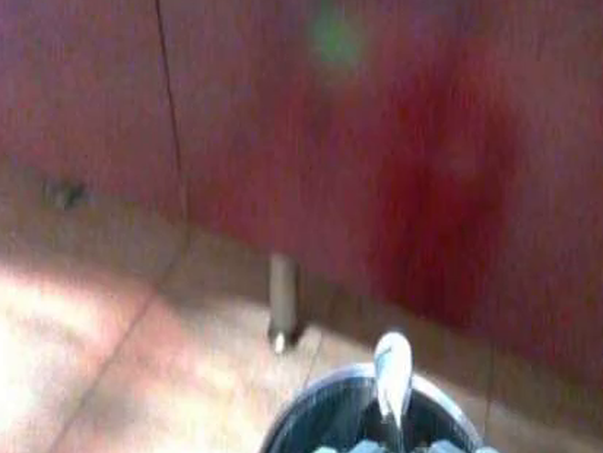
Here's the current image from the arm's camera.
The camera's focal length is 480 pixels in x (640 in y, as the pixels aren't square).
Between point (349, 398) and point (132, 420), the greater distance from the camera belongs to point (132, 420).
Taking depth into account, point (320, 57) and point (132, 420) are four hundred ninety-one millimetres apart.
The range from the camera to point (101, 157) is six hundred ninety-three millimetres.
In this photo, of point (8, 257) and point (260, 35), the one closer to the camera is point (260, 35).
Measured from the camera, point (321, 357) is eight hundred one millimetres away.
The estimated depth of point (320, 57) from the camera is four hundred ninety-eight millimetres.
